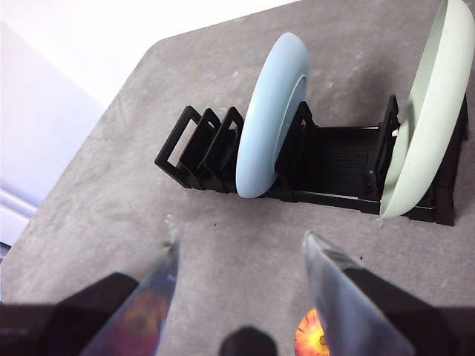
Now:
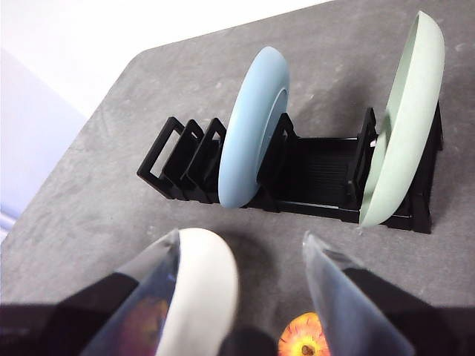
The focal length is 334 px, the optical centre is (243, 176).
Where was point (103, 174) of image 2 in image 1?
[121, 163]
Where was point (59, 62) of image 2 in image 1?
[78, 52]
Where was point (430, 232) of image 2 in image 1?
[453, 224]
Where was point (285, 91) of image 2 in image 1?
[304, 79]
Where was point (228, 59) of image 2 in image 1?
[245, 47]
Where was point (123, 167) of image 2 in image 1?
[141, 156]
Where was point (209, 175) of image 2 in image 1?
[226, 164]
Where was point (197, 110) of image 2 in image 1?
[214, 99]
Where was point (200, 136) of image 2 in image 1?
[217, 125]
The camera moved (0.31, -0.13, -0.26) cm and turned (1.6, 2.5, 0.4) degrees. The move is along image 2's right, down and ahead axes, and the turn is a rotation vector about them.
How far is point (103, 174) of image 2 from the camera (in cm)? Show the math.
In image 1: (121, 163)
Lens distortion: small
Without the rotation = (121, 163) rotated by (-1.6, -2.5, -0.4) degrees = (104, 173)
Disparity in x = 104 - 103 = 1 px, too small to triangulate
Depth by eye ~ 72.3 cm
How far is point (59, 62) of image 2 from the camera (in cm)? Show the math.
In image 1: (78, 52)
Lens distortion: small
Without the rotation = (78, 52) rotated by (-1.6, -2.5, -0.4) degrees = (60, 61)
Disparity in x = 60 - 59 = 1 px, too small to triangulate
Depth by eye ~ 124.5 cm
